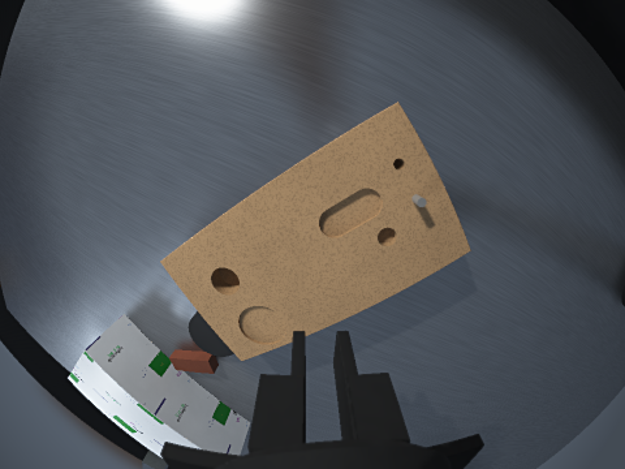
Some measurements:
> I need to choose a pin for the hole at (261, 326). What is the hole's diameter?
~4 centimeters
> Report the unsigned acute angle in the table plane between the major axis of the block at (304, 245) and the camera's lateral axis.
~32 deg
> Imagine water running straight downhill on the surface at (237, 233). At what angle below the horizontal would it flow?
~0 deg
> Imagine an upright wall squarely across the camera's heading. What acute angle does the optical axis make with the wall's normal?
~71 deg
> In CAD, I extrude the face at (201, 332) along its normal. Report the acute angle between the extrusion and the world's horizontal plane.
~90 deg
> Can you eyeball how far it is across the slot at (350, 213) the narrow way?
~2 centimeters
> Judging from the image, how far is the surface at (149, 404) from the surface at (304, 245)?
~26 centimeters
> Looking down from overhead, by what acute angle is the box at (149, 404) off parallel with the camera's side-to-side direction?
~49 deg
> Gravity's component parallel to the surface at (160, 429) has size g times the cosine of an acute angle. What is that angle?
~89 deg
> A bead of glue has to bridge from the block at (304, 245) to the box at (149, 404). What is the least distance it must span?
~13 centimeters
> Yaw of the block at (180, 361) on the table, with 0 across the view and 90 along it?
~9 deg
